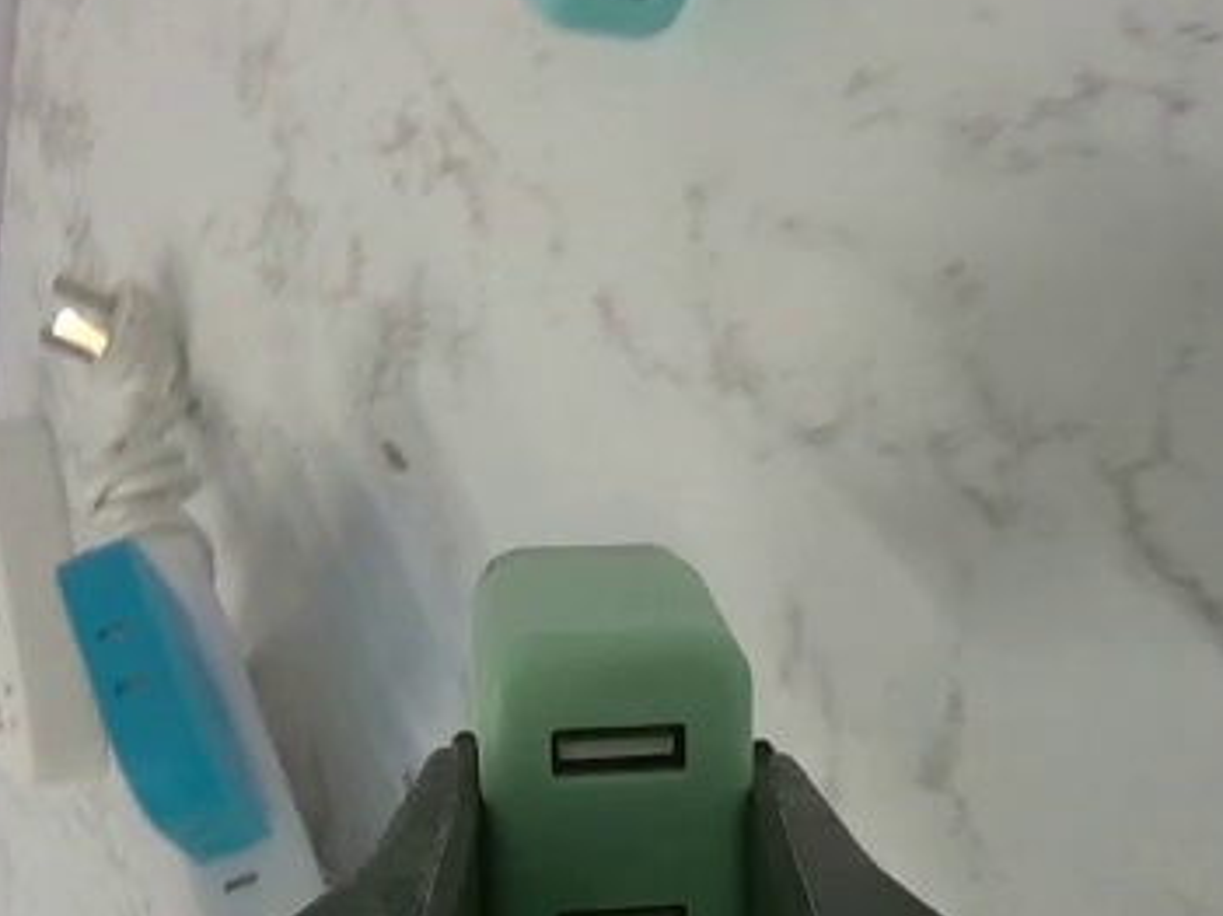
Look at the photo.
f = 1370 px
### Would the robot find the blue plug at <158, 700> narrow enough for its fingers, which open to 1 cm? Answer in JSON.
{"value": false}

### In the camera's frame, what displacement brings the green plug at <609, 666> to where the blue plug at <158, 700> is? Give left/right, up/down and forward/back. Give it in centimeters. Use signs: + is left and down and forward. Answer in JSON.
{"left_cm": 9.4, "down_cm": 1.5, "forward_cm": 14.3}

